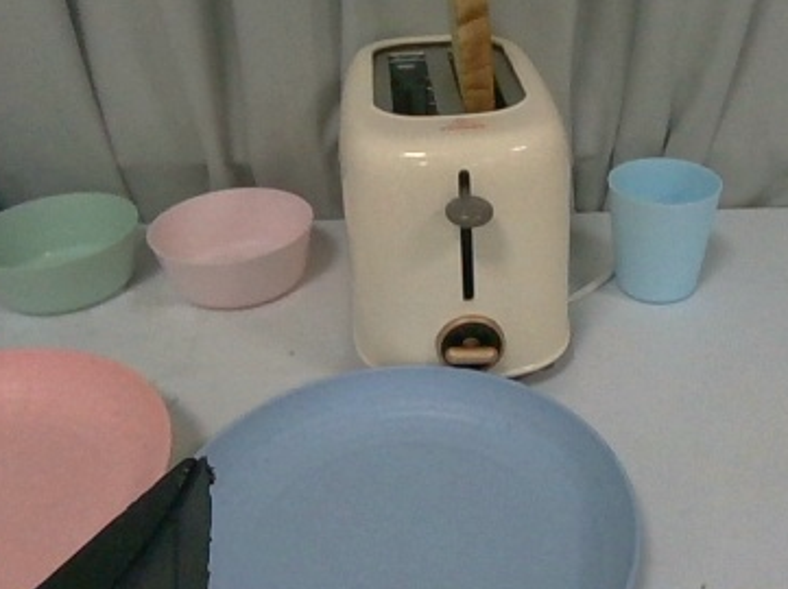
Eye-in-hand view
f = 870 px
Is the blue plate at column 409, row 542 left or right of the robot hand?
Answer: left
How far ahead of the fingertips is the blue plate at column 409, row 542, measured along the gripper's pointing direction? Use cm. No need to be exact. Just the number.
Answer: 23
